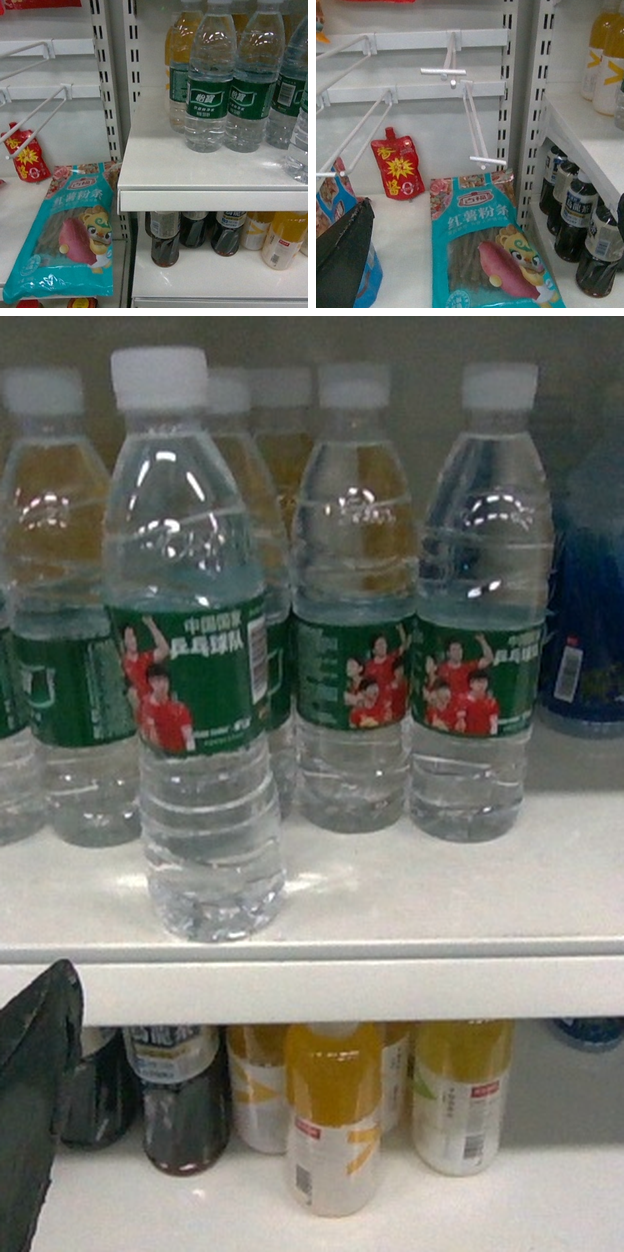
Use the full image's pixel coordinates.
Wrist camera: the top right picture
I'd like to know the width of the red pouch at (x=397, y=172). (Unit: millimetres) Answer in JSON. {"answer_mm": 91}
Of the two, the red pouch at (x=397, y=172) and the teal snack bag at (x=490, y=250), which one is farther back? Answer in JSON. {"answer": "red pouch"}
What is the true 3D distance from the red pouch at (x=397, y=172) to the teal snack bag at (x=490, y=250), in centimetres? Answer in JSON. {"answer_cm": 28.4}
